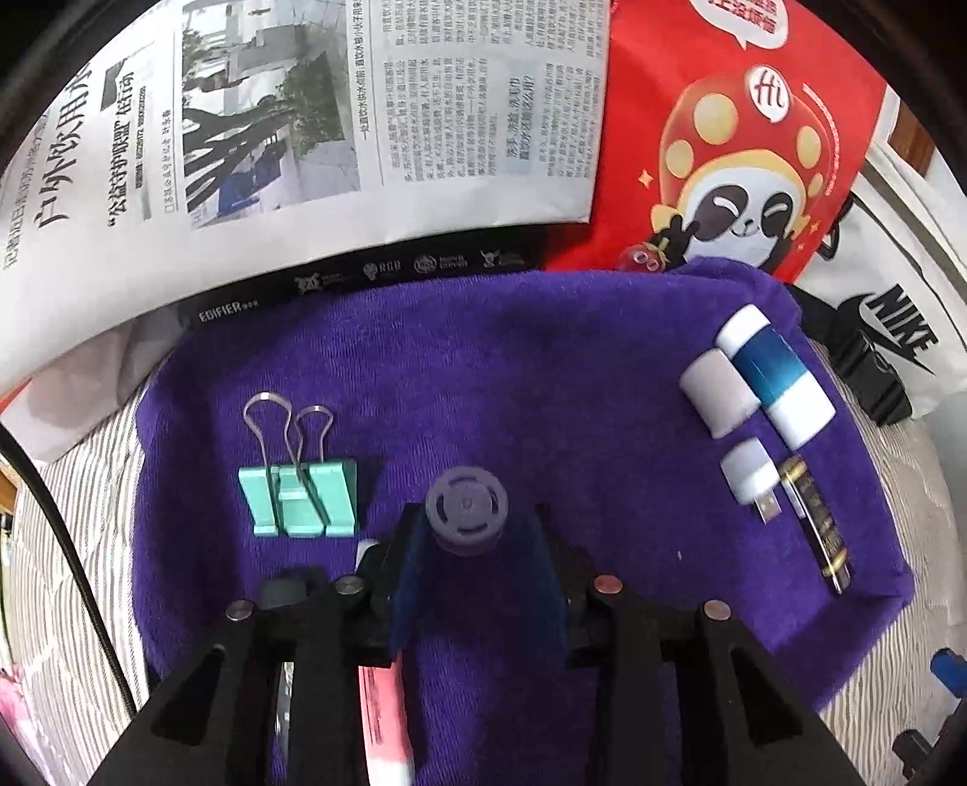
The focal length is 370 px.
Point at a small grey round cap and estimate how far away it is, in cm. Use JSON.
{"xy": [467, 511], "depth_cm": 11.5}
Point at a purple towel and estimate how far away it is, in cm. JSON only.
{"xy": [544, 375], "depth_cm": 16.1}
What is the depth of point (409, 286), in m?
0.14
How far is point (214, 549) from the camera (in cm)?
10.9
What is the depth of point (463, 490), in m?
0.12
